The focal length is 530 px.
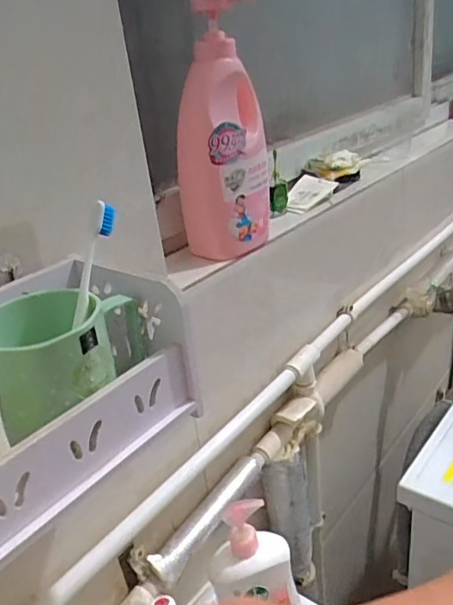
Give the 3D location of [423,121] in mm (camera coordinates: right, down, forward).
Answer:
(475, -437, 1297)

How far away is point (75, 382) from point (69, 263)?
13.3cm

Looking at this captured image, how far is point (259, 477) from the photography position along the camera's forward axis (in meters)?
0.72

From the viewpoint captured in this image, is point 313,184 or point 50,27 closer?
point 50,27

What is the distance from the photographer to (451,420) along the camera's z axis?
84.4 cm

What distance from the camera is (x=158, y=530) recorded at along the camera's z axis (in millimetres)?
634

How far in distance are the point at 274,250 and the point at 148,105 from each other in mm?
274

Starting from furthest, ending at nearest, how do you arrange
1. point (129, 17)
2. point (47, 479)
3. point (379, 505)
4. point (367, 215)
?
1. point (379, 505)
2. point (367, 215)
3. point (129, 17)
4. point (47, 479)

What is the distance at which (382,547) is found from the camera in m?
1.22

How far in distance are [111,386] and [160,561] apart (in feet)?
1.08

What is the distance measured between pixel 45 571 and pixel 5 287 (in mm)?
274

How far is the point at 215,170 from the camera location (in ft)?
1.99

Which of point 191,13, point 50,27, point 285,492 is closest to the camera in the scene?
point 50,27

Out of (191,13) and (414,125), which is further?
(414,125)

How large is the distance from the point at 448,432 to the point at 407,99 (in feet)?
2.43

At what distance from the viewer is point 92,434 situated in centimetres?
34.2

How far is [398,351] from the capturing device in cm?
110.3

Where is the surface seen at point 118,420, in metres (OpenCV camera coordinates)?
(-0.073, 0.080, 0.360)

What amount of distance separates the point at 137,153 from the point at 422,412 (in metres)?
1.21

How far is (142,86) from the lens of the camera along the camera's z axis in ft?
2.31

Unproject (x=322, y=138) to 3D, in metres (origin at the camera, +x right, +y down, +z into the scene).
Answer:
(0.169, -0.291, 0.950)

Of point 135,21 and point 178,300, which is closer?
point 178,300

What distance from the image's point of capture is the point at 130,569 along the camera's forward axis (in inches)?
23.07
